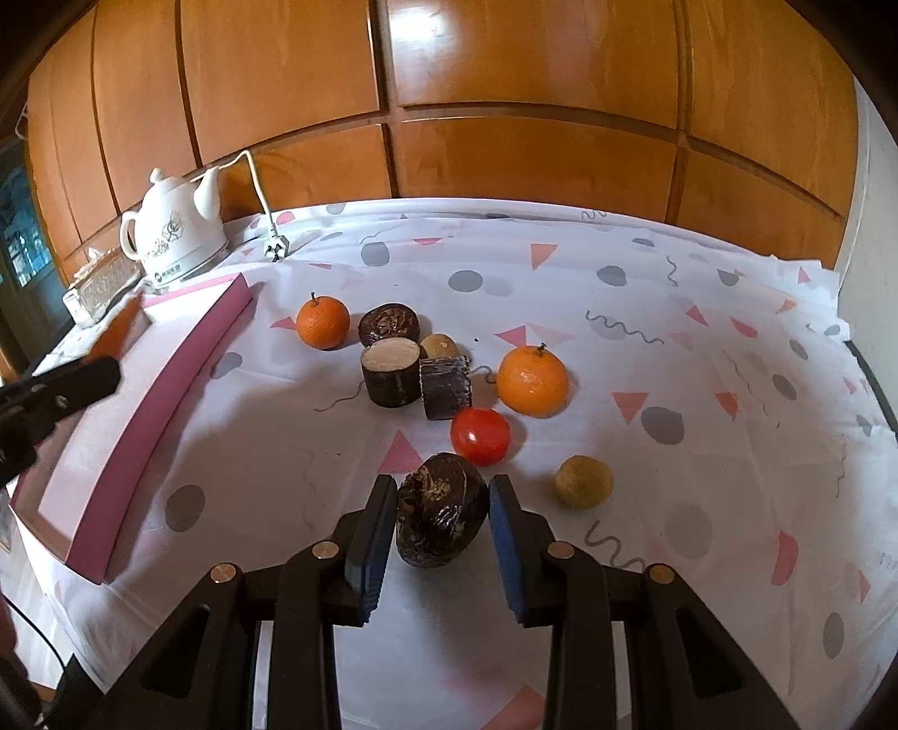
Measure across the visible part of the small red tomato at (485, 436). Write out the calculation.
True span ≈ 2.8 cm
Opposite edges: (450, 436), (510, 436)
Span in the image = 510 − 450 = 60 px
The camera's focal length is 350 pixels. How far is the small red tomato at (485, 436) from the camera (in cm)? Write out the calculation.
Depth = focal length × true span ÷ span in the image = 350 × 2.8 ÷ 60 = 16.3 cm
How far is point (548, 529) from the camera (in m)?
0.087
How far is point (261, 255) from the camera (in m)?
0.399
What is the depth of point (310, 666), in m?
0.042
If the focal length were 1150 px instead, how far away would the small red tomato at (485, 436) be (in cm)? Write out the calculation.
Depth = focal length × true span ÷ span in the image = 1150 × 2.8 ÷ 60 = 53.7 cm
